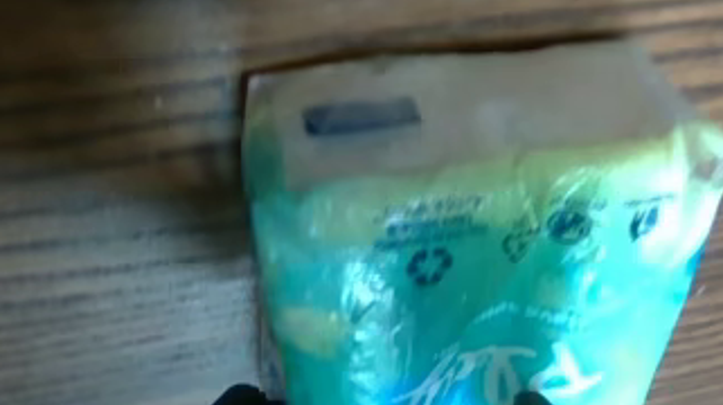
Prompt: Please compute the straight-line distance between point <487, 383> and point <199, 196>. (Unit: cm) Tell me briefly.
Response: Straight-line distance, point <487, 383> to point <199, 196>: 4.4 centimeters.

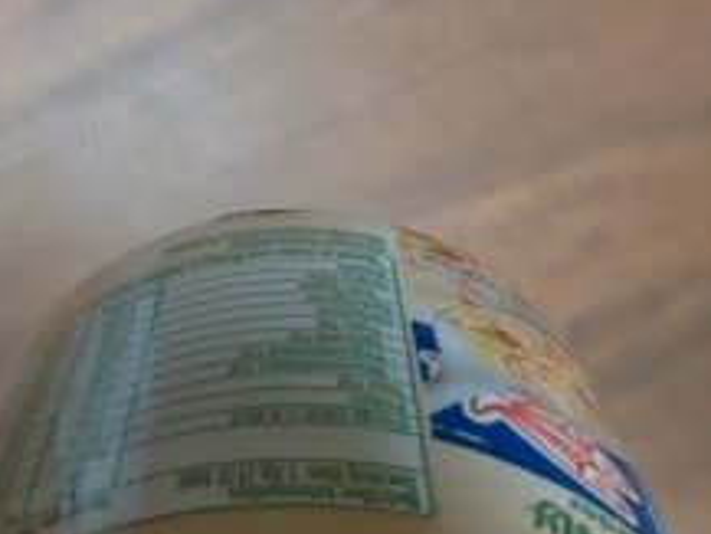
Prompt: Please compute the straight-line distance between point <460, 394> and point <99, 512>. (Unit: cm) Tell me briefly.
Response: Straight-line distance, point <460, 394> to point <99, 512>: 2.8 centimeters.

